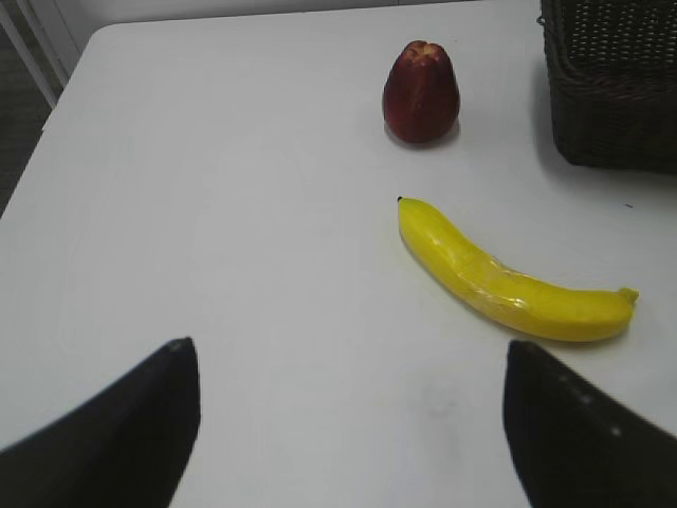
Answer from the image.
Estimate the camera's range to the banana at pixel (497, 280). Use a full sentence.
The banana at pixel (497, 280) is at a depth of 14.3 in.

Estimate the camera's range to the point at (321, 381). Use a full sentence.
The point at (321, 381) is at a depth of 13.9 in.

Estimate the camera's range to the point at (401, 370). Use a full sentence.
The point at (401, 370) is at a depth of 14.1 in.

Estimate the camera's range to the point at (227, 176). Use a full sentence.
The point at (227, 176) is at a depth of 18.7 in.

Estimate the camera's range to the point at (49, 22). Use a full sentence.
The point at (49, 22) is at a depth of 25.7 in.

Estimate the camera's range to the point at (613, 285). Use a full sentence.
The point at (613, 285) is at a depth of 15.8 in.

